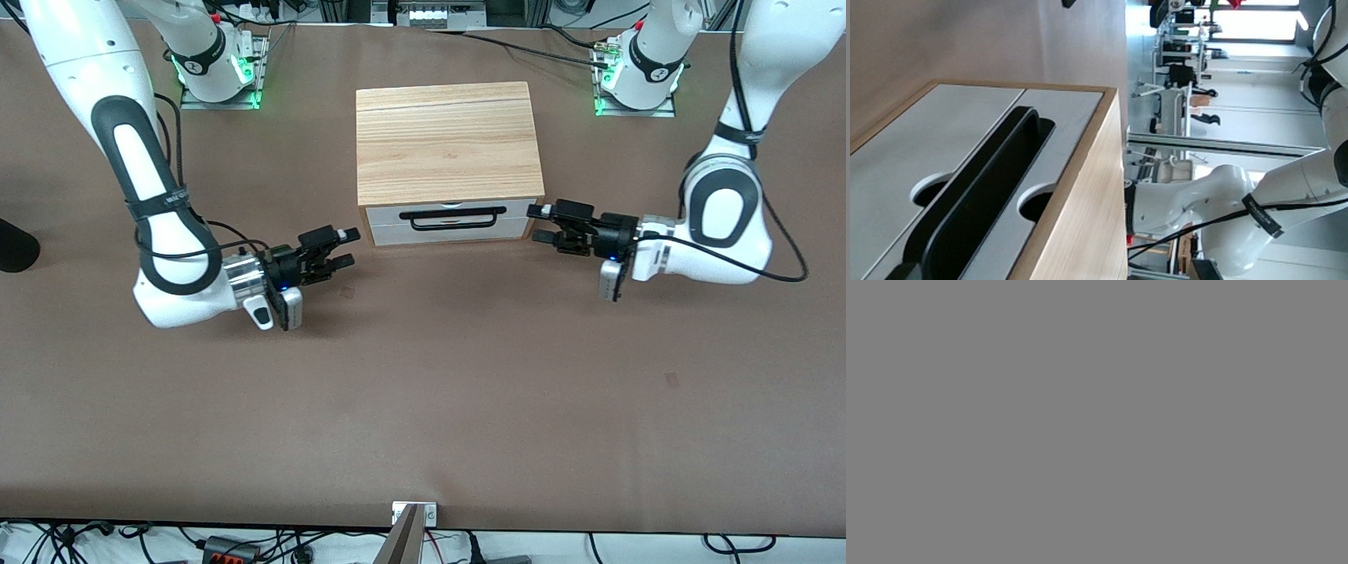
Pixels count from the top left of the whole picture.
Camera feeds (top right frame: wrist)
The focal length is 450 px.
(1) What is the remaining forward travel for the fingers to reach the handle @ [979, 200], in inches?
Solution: ~4.5 inches
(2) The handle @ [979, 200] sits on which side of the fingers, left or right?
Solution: left
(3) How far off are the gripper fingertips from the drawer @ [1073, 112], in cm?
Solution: ~24.8 centimeters
